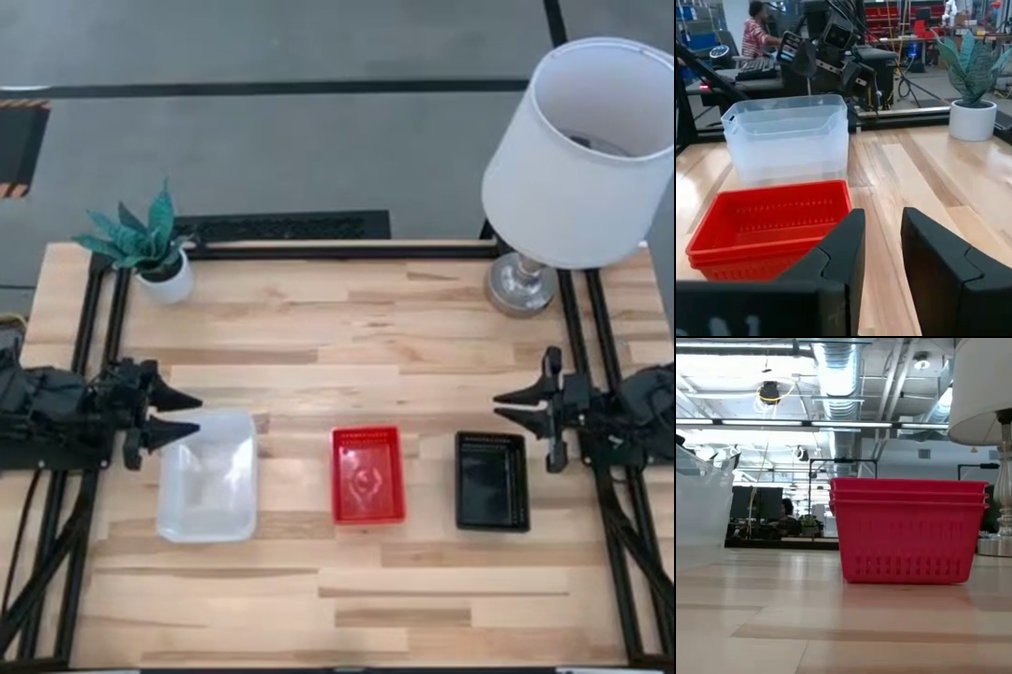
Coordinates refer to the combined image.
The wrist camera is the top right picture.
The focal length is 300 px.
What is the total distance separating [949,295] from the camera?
6.9 cm

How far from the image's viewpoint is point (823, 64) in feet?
1.97

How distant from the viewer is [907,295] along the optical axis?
0.999 feet

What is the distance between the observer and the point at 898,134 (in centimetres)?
79.3

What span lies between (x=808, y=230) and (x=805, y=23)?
0.44 metres

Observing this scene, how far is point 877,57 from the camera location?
1.23 meters

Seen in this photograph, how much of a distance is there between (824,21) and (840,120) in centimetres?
24.9

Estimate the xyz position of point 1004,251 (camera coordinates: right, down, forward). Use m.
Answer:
(0.198, 0.103, 0.362)

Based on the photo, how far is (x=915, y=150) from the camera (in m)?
0.68

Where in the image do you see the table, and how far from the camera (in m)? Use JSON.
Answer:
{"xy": [926, 187], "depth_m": 0.516}

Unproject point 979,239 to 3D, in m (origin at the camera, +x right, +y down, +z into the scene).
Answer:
(0.177, 0.093, 0.385)

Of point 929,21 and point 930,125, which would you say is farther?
point 929,21

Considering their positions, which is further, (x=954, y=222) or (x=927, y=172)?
(x=927, y=172)

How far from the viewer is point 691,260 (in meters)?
0.28

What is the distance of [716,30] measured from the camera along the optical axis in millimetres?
3593

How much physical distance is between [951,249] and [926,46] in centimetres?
448.8

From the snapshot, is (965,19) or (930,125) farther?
(965,19)

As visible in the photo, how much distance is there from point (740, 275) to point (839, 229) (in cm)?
24.5
